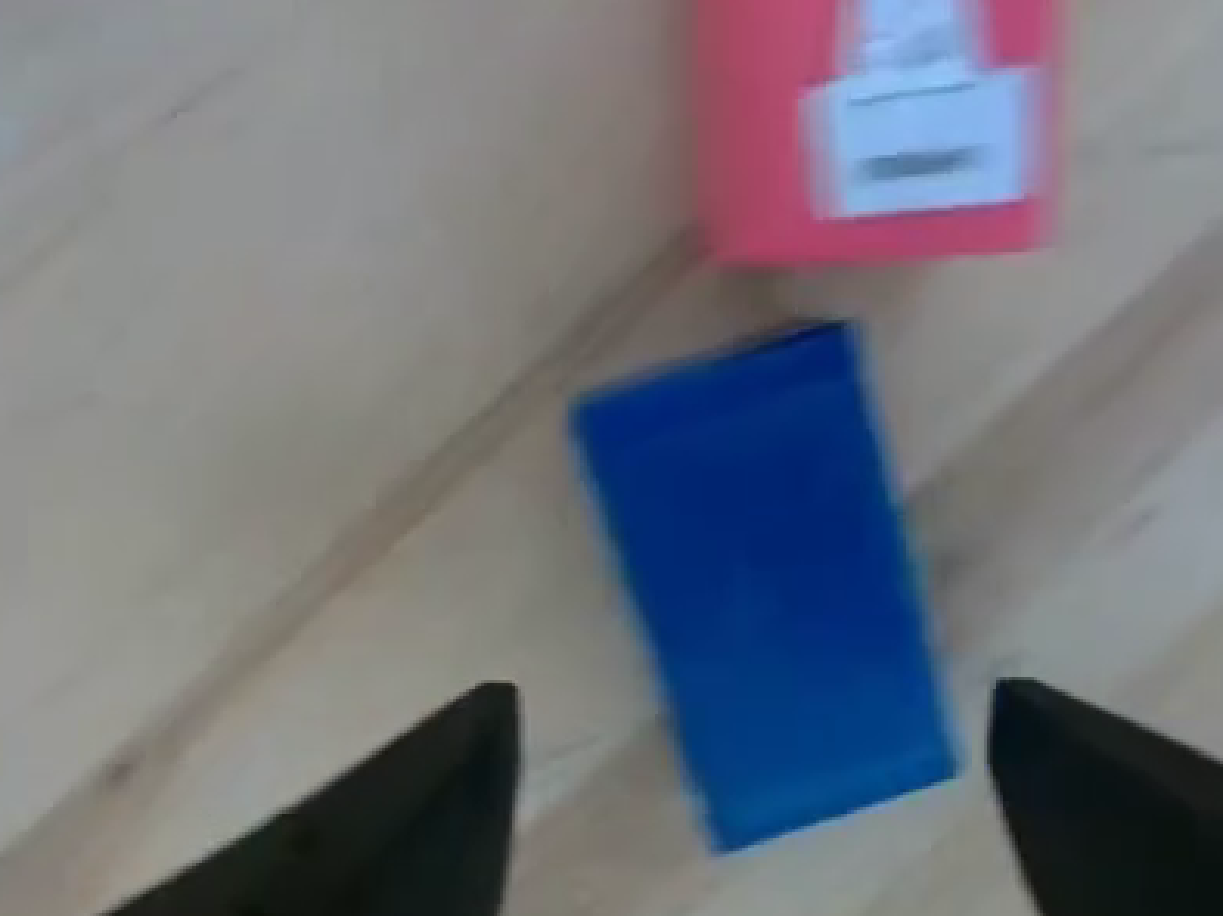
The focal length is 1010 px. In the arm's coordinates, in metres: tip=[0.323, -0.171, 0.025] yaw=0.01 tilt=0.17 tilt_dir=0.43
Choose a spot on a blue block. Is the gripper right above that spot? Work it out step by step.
Blue block: at (765, 585)
Going straight down, the gripper lands at: (719, 657)
Offset right in the picture: about 0.006 m
Offset up in the picture: about 0.009 m
Picture right, in the arm's axes = (cos(yaw), sin(yaw)) = (cos(0.01), sin(0.01)) = (1.000, 0.010)
Picture up, in the arm's axes = (-sin(yaw), cos(yaw)) = (-0.010, 1.000)
Move = offset right * picture right + offset up * picture up = 0.006 * (1.000, 0.010) + 0.009 * (-0.010, 1.000) = (0.006, 0.009) m
New position = tip + move = (0.323, -0.171) + (0.006, 0.009) = (0.329, -0.162) m
Length of the move = sqrt(0.006^2 + 0.009^2) = 0.011 m
Lined up (within 0.02 m)? 0.011 < 0.02, so yes
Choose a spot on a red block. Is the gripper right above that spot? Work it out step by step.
Red block: at (876, 110)
Going straight down, the gripper lands at: (719, 657)
Offset right in the picture: about 0.011 m
Offset up in the picture: about 0.061 m
Picture right, in the arm's axes = (cos(yaw), sin(yaw)) = (cos(0.01), sin(0.01)) = (1.000, 0.010)
Picture up, in the arm's axes = (-sin(yaw), cos(yaw)) = (-0.010, 1.000)
Move = offset right * picture right + offset up * picture up = 0.011 * (1.000, 0.010) + 0.061 * (-0.010, 1.000) = (0.010, 0.061) m
New position = tip + move = (0.323, -0.171) + (0.010, 0.061) = (0.333, -0.110) m
Length of the move = sqrt(0.010^2 + 0.061^2) = 0.062 m
Lined up (within 0.02 m)? 0.062 >= 0.02, so no
